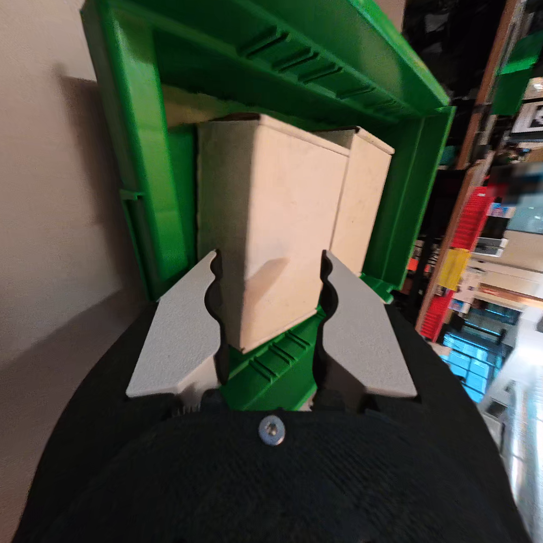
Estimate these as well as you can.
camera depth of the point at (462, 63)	1.035m
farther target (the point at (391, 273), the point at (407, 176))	the point at (391, 273)
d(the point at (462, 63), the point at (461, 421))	1.614m
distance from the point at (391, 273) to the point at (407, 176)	0.124m
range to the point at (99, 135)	0.118m
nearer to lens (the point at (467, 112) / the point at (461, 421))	the point at (461, 421)
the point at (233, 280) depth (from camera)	0.157m
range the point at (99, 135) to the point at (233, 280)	0.107m
